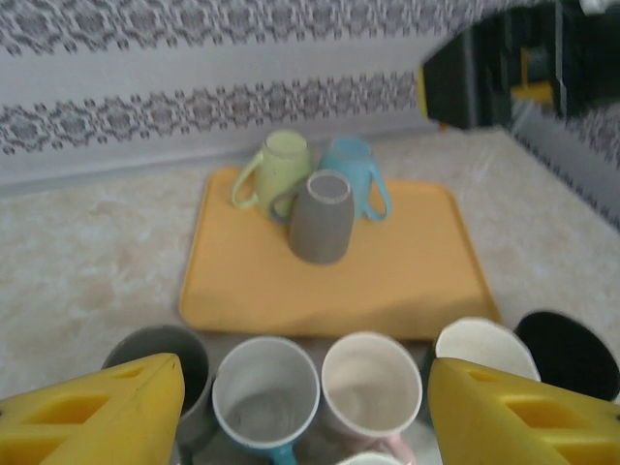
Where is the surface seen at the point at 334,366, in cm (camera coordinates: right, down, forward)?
(2.7, 11.4, 33.3)

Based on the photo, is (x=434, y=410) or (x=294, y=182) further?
(x=294, y=182)

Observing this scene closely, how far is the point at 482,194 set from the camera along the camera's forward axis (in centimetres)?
62.4

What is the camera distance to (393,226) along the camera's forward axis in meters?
0.553

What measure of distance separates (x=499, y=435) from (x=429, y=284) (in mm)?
449

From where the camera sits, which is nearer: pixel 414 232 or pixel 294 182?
pixel 294 182

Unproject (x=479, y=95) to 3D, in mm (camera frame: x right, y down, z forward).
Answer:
(102, -82, 220)

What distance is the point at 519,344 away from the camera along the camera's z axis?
32.2 centimetres

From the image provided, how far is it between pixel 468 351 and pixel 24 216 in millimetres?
561

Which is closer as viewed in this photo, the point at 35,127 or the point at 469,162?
the point at 35,127

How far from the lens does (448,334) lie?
0.329 metres

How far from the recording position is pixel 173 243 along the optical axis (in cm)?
49.8

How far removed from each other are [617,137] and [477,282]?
402 millimetres

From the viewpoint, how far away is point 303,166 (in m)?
0.482

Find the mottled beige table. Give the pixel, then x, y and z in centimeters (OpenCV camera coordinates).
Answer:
(87, 262), at (-26.6, 3.2, 46.6)

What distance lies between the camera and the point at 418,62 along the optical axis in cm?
65.0

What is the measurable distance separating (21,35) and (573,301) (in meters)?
0.753

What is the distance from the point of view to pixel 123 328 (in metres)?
0.415
